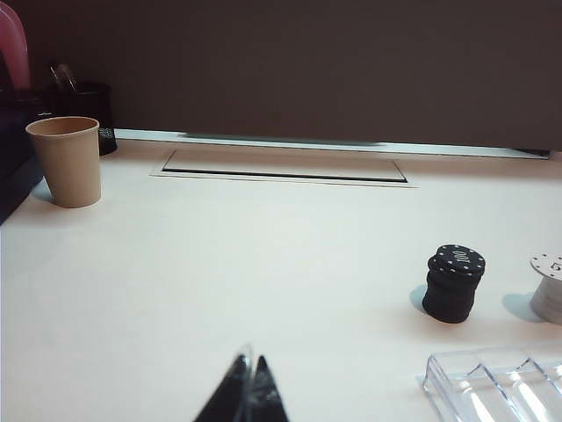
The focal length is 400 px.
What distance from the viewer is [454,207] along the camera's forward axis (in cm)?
53.7

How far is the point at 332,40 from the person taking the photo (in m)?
0.61

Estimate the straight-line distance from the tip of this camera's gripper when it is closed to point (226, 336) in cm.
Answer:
22.2

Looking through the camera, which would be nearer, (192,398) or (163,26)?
(192,398)

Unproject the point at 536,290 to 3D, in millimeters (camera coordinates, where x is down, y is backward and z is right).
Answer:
(70, -359, 222)

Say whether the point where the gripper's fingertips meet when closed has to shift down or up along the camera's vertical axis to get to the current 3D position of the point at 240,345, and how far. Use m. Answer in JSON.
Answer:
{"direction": "down", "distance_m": 0.062}

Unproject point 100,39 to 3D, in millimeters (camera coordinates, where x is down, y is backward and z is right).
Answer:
(-259, -600, -281)

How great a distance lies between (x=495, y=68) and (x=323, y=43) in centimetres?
28.1

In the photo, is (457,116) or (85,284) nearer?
(85,284)

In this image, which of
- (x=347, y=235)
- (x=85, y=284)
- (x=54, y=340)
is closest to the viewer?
(x=54, y=340)

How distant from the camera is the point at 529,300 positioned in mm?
371

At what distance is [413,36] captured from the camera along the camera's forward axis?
614 millimetres

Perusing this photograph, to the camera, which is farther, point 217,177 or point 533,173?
point 533,173

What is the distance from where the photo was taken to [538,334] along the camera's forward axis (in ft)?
1.09

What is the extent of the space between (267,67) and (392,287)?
0.41 metres

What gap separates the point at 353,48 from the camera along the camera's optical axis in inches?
24.41

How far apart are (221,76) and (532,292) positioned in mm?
513

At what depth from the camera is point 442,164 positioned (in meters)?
0.68

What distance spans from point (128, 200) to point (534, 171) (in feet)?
2.11

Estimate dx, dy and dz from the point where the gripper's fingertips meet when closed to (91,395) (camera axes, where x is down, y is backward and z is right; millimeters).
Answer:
(77, -158, -115)

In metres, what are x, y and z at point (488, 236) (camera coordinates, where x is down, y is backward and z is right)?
(0.028, -0.474, 0.237)

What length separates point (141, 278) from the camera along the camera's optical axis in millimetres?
360

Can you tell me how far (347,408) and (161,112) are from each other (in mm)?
553

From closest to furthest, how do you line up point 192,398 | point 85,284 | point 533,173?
point 192,398
point 85,284
point 533,173

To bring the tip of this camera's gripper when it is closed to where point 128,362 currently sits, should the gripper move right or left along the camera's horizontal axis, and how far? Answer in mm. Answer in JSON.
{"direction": "left", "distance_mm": 101}

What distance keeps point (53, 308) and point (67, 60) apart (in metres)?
0.45

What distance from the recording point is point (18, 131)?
47.8 cm
